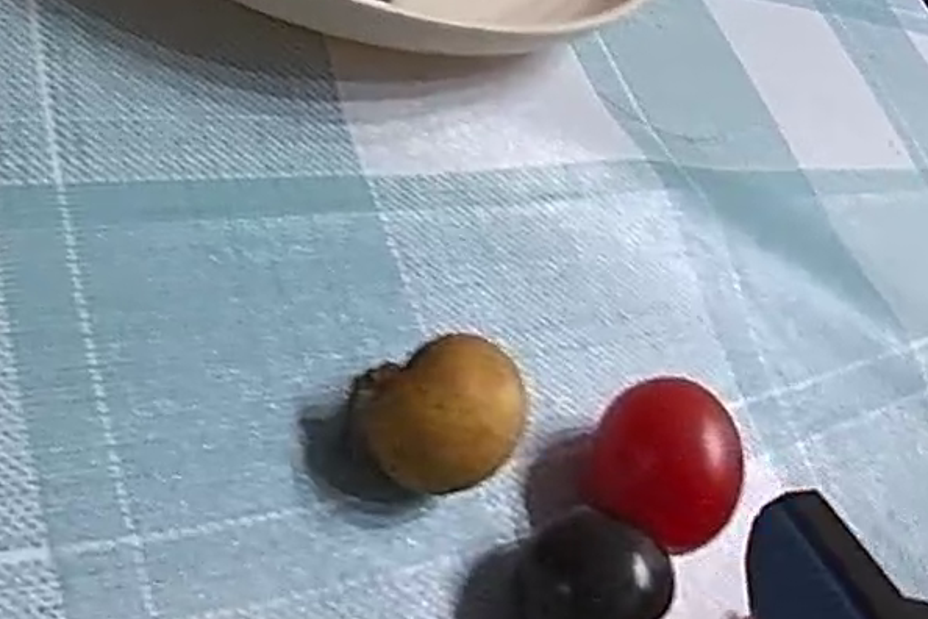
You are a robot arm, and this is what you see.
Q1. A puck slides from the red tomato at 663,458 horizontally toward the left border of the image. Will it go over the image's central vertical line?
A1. yes

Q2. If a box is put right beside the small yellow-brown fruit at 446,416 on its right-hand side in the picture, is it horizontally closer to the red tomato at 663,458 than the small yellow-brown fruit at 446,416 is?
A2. yes

